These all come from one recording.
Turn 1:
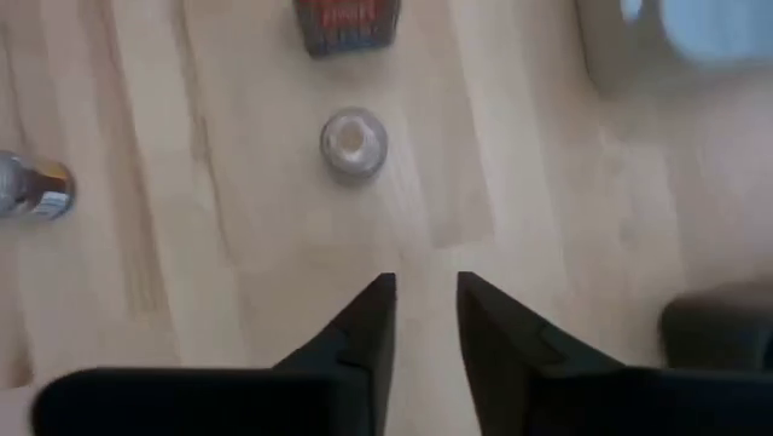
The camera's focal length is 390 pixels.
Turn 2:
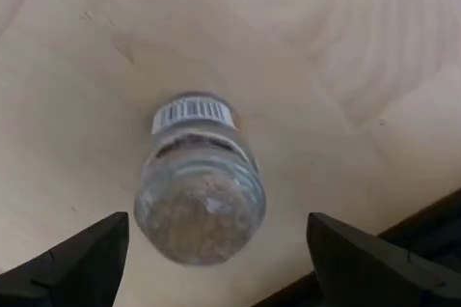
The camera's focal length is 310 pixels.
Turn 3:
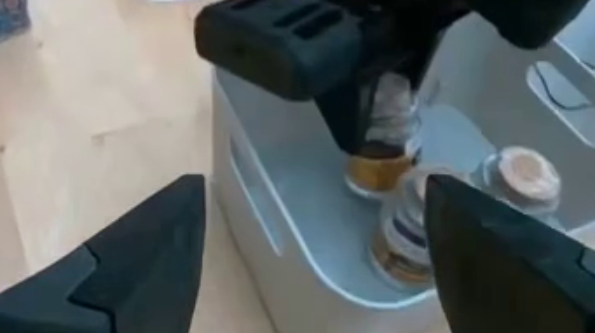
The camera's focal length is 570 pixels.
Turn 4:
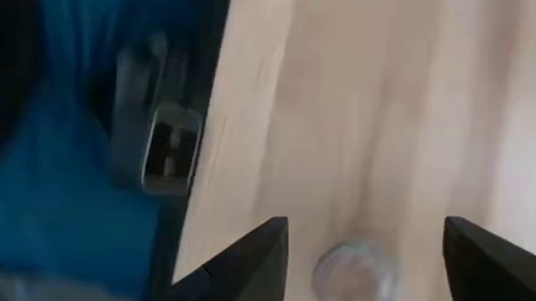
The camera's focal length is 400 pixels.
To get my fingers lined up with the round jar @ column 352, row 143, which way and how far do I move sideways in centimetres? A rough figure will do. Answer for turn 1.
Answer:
3 cm to the left
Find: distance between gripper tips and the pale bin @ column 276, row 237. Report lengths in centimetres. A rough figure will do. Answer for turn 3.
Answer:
12 cm
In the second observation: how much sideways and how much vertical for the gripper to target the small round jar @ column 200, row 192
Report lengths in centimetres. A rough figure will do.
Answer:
1 cm to the left; 2 cm up
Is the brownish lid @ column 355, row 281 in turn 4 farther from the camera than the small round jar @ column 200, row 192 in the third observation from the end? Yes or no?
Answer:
yes
